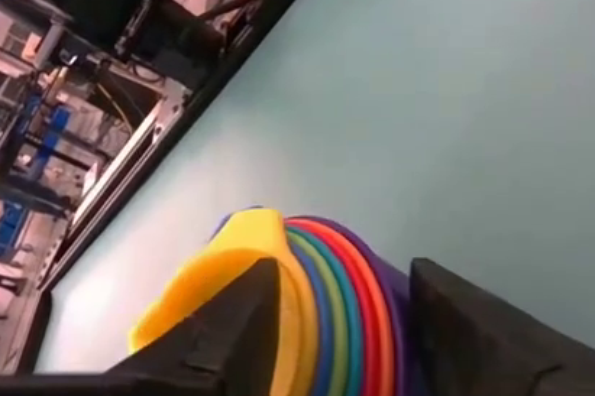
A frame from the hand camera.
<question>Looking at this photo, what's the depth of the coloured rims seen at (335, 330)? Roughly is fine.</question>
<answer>9 centimetres</answer>
